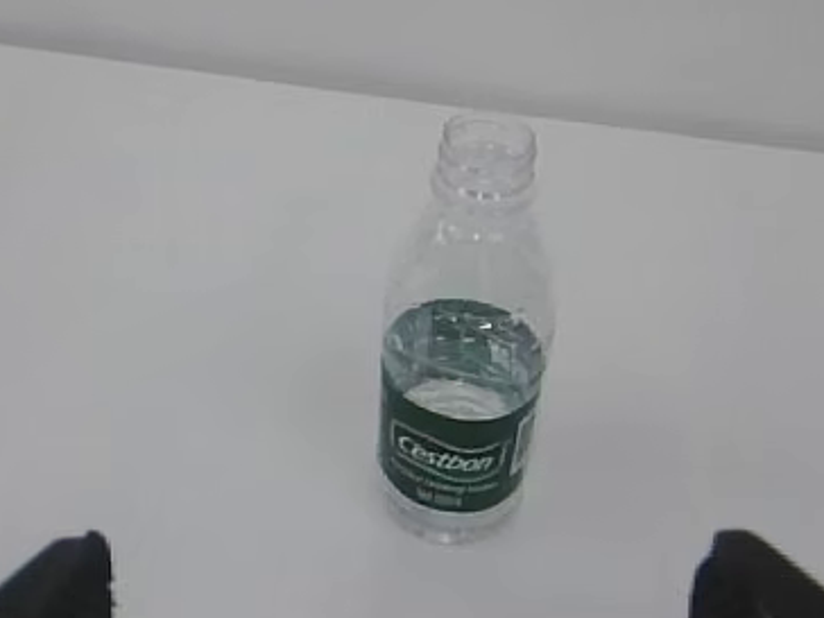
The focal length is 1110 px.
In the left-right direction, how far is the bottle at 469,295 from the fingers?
3 centimeters right, more or less.
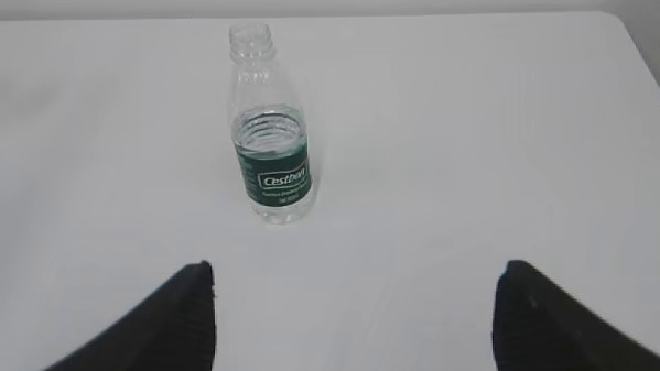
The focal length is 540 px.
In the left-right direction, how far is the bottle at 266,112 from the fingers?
6 centimeters left, more or less.
